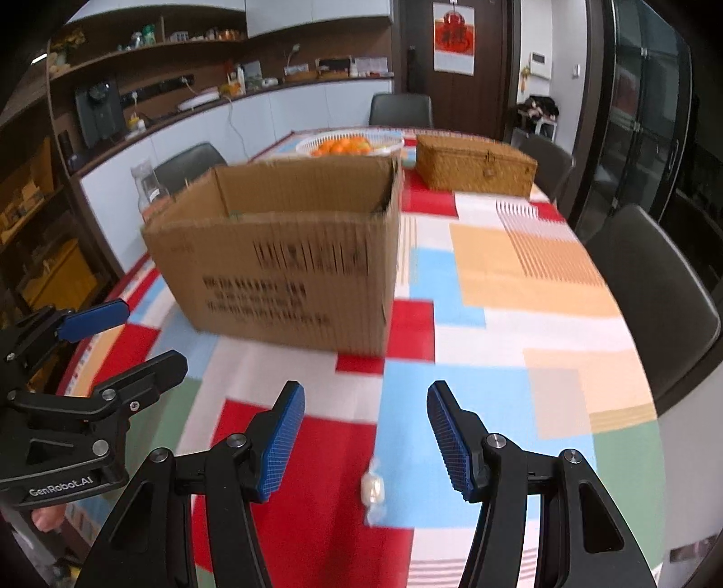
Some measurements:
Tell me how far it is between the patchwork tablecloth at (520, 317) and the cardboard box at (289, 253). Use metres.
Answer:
0.267 m.
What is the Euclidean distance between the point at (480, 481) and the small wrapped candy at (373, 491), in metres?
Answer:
0.149 m.
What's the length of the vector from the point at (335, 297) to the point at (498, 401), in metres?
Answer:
0.178 m.
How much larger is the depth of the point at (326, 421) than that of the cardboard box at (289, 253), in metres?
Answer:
0.046 m.
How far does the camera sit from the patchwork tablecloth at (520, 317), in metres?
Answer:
0.298 m.
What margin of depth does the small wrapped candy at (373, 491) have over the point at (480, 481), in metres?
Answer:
0.117 m.
